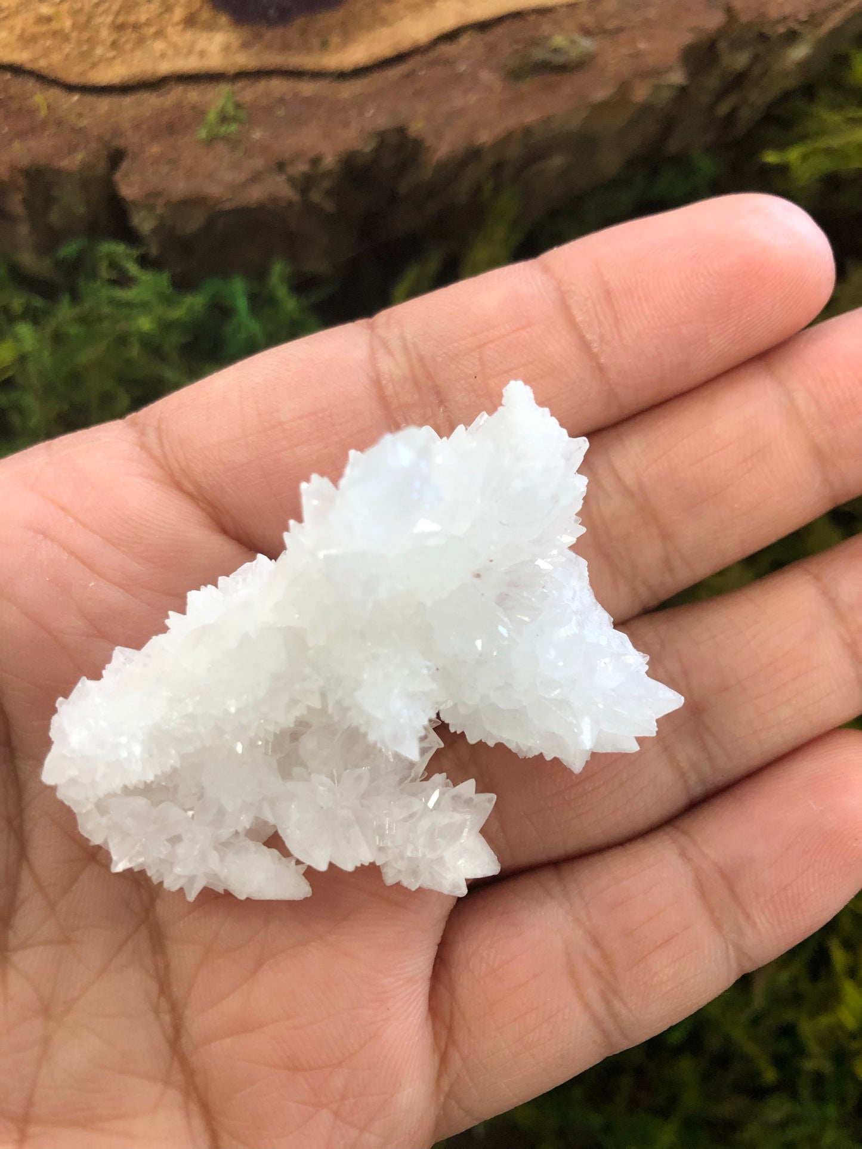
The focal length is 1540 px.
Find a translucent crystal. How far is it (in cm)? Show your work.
Pixel: (361, 677)
Edges: (94, 842), (577, 535)
Apparent size = √((577 − 94)² + (842 − 535)²) = 572 px
Real size ≈ 5.5 cm
Distance from the camera = focal length × real size / apparent size = 1540 × 5.5 / 572 = 14.8 cm
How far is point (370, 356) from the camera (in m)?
0.169
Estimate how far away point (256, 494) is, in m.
0.167
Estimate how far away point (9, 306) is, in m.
0.201
